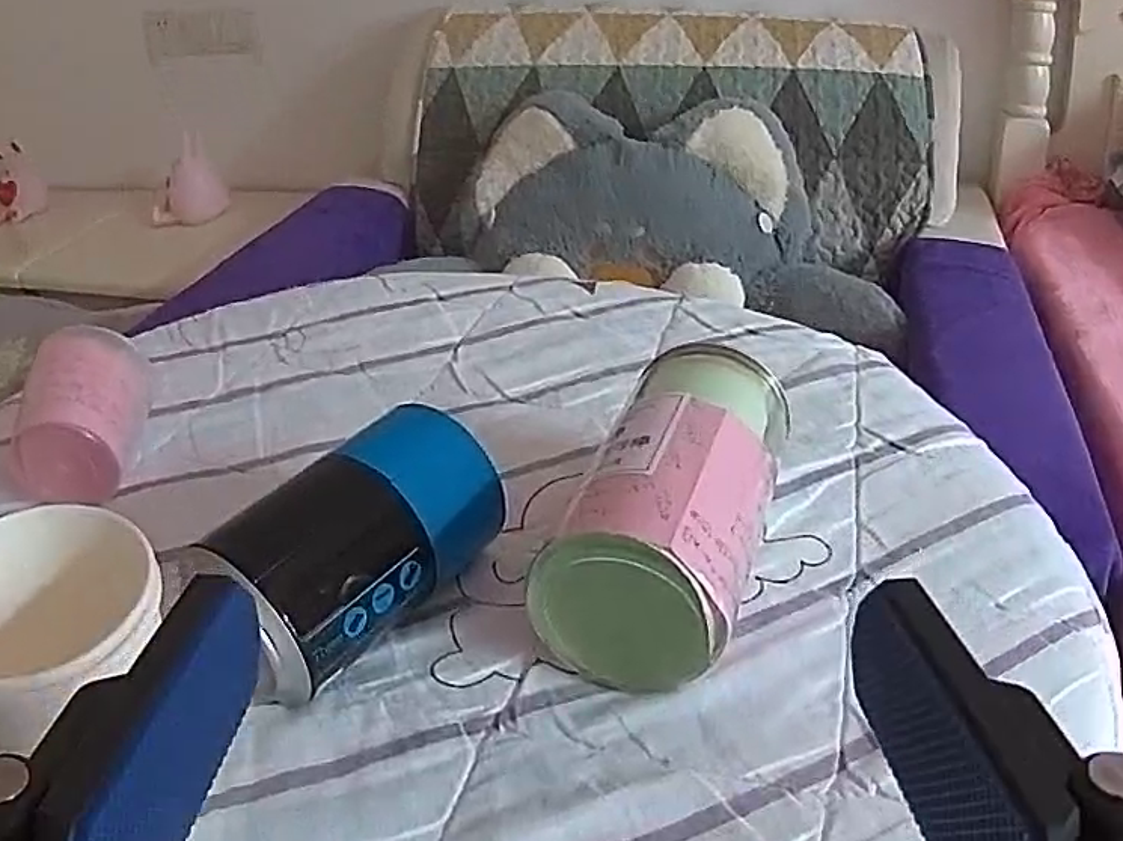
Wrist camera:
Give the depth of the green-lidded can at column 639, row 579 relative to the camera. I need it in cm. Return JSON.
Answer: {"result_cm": 27.1}
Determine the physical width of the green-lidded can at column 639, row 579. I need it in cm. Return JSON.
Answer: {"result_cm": 6.0}
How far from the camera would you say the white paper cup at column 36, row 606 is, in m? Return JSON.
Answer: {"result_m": 0.234}
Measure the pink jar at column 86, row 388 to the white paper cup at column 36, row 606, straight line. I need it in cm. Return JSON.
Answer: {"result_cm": 17.2}
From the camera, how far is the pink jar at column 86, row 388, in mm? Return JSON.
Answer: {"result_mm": 384}
